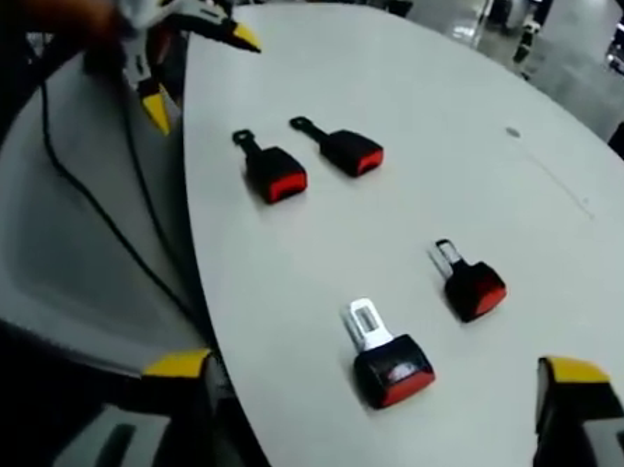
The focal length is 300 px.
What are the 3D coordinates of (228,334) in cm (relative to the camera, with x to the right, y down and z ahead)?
(-7.1, 8.2, 22.9)

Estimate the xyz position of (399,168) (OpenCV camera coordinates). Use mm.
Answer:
(115, -87, 376)

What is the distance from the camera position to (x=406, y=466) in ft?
0.534

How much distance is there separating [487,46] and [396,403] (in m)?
4.756

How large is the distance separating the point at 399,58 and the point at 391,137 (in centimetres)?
48.8

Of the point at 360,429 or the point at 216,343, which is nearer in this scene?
the point at 360,429

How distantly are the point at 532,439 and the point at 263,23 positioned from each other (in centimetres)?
133.8

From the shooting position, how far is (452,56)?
2.804ft

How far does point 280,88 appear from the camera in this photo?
1.687 feet

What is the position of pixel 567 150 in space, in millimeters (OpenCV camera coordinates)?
(610, -209, 501)

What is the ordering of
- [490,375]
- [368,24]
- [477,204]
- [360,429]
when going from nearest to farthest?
[360,429]
[490,375]
[477,204]
[368,24]

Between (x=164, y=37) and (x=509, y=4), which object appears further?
(x=509, y=4)

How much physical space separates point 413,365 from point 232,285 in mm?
165

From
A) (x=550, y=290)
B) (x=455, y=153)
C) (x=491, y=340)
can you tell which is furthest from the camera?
(x=455, y=153)

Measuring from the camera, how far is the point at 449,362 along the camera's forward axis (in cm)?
21.6

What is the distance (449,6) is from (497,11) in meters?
0.727

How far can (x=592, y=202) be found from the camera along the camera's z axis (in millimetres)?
381

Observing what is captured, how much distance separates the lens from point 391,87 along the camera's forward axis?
561 millimetres

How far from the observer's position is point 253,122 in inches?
16.88

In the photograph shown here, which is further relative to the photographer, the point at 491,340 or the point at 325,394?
the point at 491,340

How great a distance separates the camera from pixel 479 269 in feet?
0.802

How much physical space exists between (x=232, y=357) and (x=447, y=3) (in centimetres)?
473.2

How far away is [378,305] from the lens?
25.1 cm
